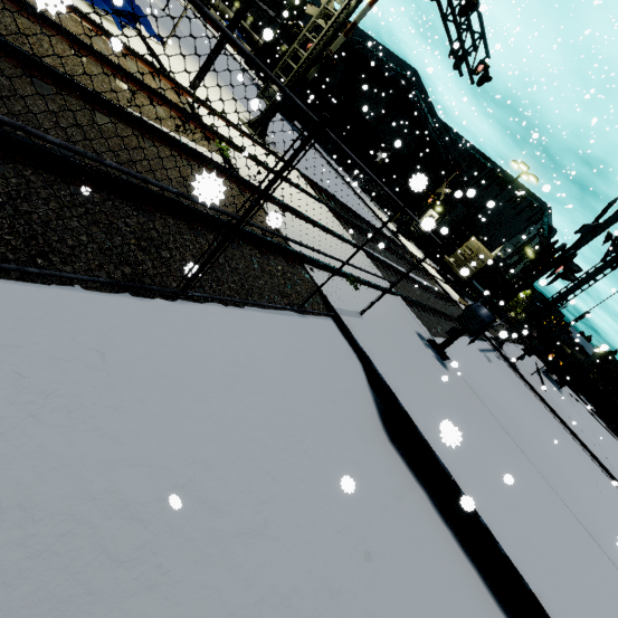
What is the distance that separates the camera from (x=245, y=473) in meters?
2.87

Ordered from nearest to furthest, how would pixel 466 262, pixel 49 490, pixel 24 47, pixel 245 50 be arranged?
pixel 49 490 < pixel 245 50 < pixel 24 47 < pixel 466 262

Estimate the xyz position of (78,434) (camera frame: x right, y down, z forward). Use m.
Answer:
(-1.37, 0.74, 2.13)

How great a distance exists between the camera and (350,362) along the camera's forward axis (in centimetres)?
558

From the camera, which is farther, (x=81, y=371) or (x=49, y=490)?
(x=81, y=371)

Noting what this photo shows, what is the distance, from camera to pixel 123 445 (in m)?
2.28

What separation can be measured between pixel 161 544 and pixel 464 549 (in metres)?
4.37

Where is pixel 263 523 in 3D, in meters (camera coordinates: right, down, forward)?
(-0.35, 1.64, 2.78)

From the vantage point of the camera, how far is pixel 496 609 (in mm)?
4492

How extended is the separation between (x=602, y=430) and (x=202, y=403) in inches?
2700

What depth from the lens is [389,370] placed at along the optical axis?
607 cm

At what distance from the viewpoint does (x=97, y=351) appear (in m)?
2.50

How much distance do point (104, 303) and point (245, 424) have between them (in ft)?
5.05

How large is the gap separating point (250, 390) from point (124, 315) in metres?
1.32

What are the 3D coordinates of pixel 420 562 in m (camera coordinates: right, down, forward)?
(1.23, 2.80, 4.06)

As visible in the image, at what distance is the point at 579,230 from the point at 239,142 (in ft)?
28.5

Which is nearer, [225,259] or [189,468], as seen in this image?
[189,468]

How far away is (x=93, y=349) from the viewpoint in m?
2.49

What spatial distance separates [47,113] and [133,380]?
3.45 metres

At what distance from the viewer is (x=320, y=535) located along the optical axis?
3.16 meters

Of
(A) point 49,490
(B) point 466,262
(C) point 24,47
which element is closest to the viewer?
(A) point 49,490

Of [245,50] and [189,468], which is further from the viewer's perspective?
[189,468]

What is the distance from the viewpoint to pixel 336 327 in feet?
20.1
